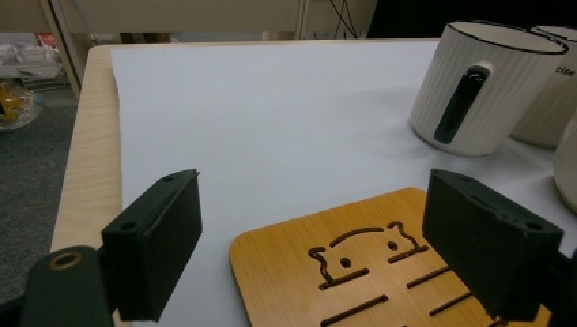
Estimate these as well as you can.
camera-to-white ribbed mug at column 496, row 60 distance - 21.0 cm
